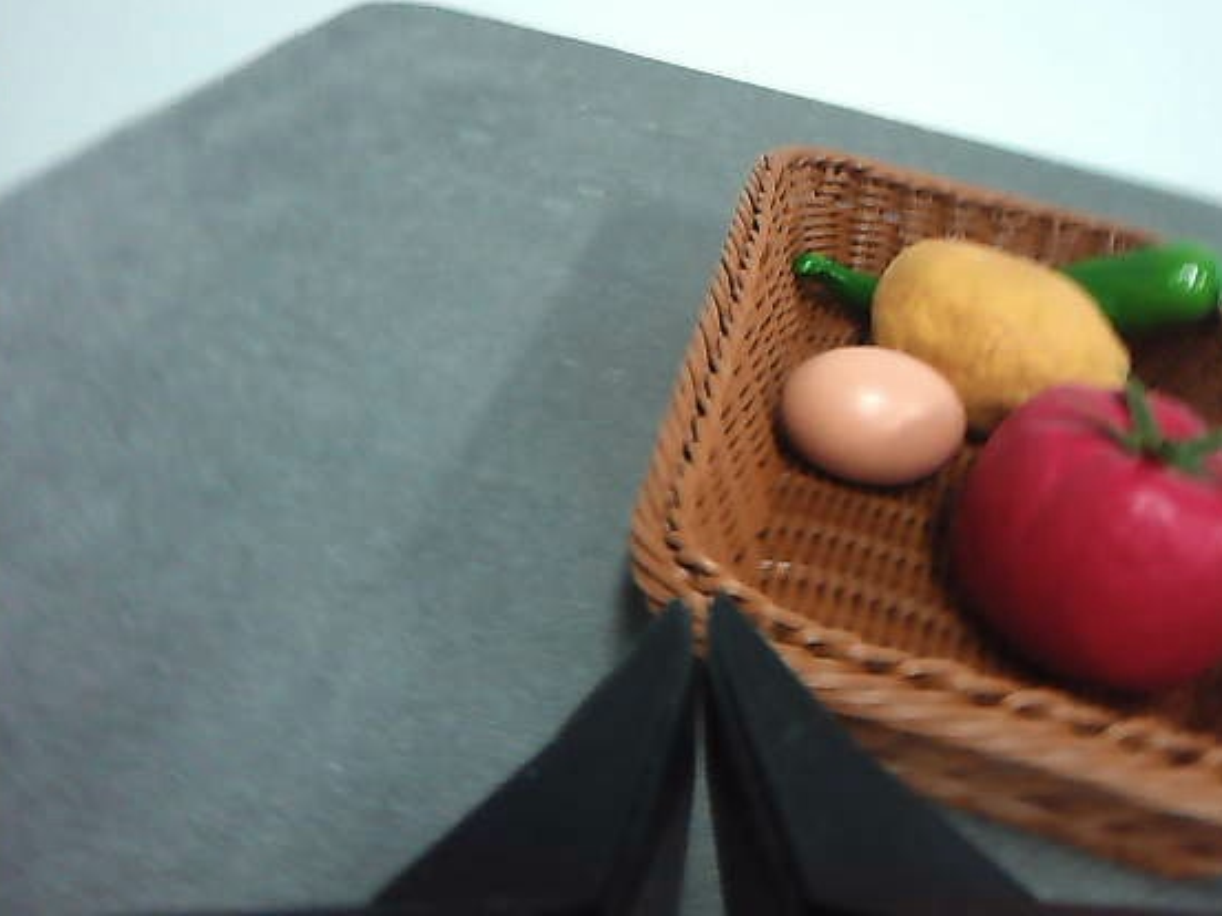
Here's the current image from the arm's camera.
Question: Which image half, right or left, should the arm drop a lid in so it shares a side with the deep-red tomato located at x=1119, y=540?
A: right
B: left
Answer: A

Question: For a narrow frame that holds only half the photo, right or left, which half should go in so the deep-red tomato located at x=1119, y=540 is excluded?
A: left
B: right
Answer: A

